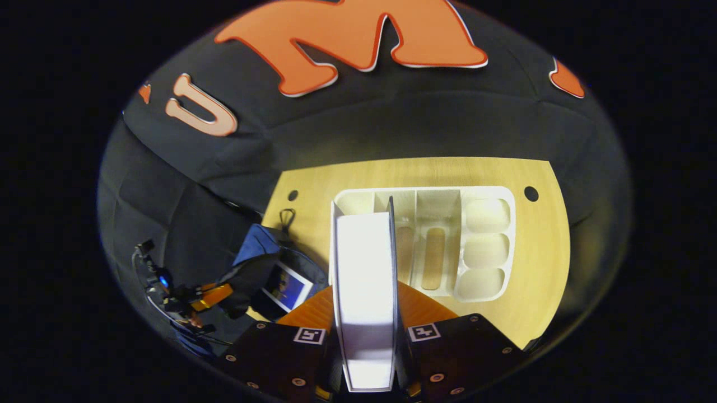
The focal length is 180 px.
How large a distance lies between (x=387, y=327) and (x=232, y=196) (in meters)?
1.00

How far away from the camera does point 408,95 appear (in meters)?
0.25

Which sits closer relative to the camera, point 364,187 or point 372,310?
point 372,310

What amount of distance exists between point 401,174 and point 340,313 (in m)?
0.52

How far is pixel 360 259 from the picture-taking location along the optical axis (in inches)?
4.51

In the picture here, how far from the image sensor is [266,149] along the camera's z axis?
1.725 feet

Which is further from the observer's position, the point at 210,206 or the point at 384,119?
the point at 210,206

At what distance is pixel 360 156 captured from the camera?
1.879 feet

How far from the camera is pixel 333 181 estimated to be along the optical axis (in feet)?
2.16

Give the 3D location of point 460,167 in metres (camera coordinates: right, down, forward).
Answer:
(0.319, -0.137, 0.494)

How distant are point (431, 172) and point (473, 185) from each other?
0.14 meters

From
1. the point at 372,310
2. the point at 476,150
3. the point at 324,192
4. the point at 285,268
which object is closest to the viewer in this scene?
the point at 372,310

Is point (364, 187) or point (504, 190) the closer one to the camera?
point (504, 190)

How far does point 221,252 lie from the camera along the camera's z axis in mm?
874

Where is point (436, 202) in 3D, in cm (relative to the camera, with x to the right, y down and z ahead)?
(15.4, -0.7, 33.9)

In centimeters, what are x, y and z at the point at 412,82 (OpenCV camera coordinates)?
(8.7, -22.8, 21.8)

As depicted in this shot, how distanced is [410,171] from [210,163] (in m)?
0.80

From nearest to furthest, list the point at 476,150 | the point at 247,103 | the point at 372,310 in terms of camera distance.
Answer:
the point at 372,310, the point at 247,103, the point at 476,150

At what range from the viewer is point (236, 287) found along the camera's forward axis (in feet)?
1.00

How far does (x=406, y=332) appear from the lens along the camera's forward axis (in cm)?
6.4

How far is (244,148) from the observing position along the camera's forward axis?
0.51 metres

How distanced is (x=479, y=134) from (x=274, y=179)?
858mm

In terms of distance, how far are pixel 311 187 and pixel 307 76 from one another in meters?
0.51
